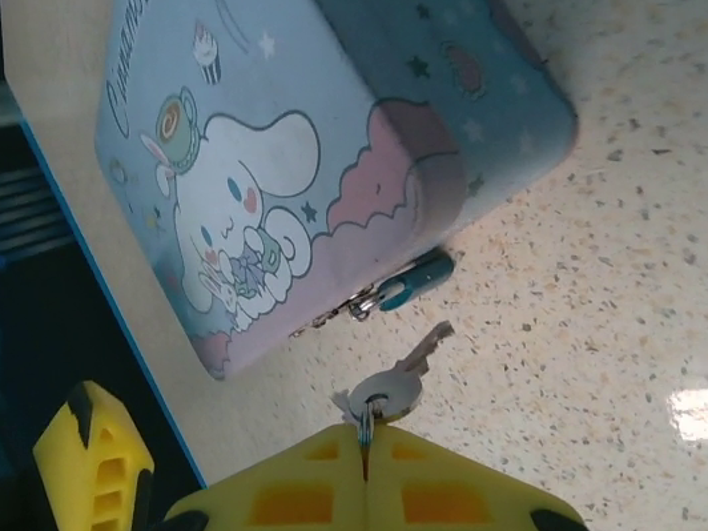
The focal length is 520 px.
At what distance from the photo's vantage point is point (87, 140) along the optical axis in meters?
0.51

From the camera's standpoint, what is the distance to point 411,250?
120 millimetres

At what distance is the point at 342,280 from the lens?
13.5cm

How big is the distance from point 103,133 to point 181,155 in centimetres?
7.7

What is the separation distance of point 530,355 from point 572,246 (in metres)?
0.05

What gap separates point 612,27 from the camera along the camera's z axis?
134mm

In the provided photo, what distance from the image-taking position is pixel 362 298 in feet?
0.60

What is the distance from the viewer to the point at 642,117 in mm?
137

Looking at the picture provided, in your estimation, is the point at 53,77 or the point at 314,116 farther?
the point at 53,77

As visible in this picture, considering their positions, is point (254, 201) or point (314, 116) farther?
point (254, 201)

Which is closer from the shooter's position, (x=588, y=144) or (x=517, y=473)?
(x=588, y=144)

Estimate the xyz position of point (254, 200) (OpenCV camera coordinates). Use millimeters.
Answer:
(-29, -19, 154)

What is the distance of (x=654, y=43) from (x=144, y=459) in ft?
0.69

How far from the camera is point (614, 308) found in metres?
0.16

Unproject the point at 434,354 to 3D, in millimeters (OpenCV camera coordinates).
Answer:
(36, 40, 234)

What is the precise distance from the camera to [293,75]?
120 mm

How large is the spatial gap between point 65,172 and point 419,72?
61.4 cm
